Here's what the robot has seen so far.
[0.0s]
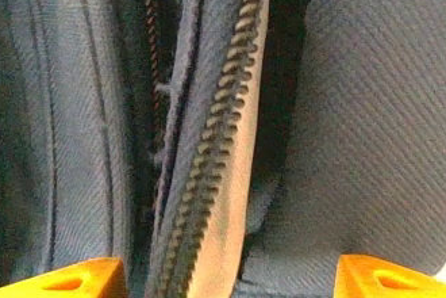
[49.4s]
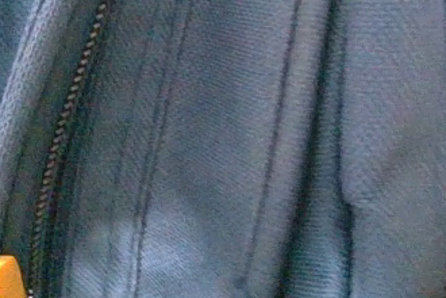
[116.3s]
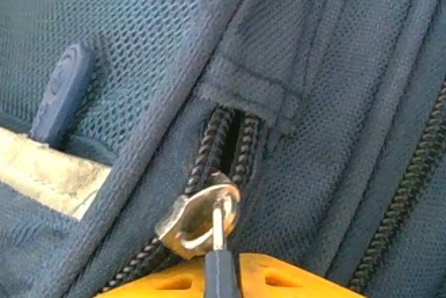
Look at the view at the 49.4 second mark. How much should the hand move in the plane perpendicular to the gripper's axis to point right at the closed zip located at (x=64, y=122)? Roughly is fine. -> Left: 3 cm; up: 2 cm.
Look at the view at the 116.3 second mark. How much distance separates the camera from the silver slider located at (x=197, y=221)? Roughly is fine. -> 8 cm.
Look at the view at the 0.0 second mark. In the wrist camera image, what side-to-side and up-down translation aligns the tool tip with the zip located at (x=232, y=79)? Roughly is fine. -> Left: 0 cm; up: 4 cm.
